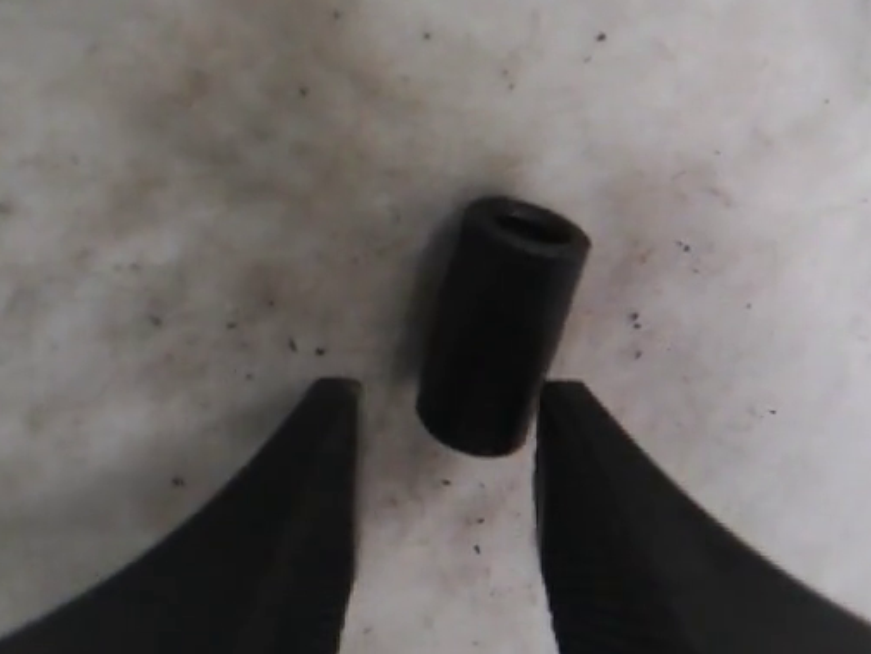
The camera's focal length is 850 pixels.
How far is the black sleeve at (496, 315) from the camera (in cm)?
12.2
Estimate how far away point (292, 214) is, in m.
0.108
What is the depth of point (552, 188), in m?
0.128
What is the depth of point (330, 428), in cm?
9.9
